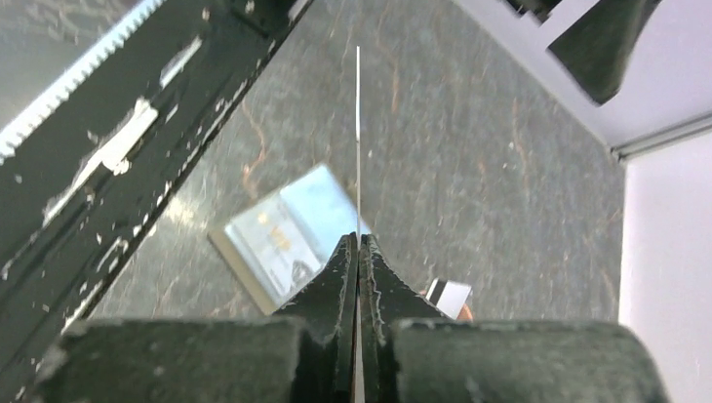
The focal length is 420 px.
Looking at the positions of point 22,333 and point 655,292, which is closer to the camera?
point 22,333

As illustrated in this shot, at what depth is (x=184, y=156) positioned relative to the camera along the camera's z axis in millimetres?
410

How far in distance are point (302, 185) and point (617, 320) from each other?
612mm

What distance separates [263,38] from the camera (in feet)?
1.609

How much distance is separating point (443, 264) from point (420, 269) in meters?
0.039

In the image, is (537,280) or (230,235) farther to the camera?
(537,280)

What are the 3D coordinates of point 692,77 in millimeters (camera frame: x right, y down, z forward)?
(620, -228, 754)

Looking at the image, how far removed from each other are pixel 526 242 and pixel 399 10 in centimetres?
40.4

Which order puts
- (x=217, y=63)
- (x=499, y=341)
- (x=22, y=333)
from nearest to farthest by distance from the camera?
(x=499, y=341) < (x=22, y=333) < (x=217, y=63)

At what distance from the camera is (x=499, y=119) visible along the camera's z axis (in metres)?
0.693

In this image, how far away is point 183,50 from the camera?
0.432 meters

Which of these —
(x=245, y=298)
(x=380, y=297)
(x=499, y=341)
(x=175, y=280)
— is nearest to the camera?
(x=499, y=341)

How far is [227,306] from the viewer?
39.4 centimetres

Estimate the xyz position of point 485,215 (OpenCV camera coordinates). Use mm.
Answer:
(188, 20, 610)

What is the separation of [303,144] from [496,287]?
331 millimetres

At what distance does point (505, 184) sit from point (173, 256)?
48.9 centimetres

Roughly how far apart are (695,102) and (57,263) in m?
1.028

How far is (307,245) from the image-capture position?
0.440 metres

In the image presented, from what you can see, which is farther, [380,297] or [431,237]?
[431,237]

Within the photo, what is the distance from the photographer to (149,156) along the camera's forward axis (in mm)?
394

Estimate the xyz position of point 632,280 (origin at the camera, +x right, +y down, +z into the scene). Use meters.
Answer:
(0.509, 0.146, 0.763)

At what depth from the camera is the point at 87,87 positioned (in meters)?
0.378

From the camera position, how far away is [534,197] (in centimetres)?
68.4
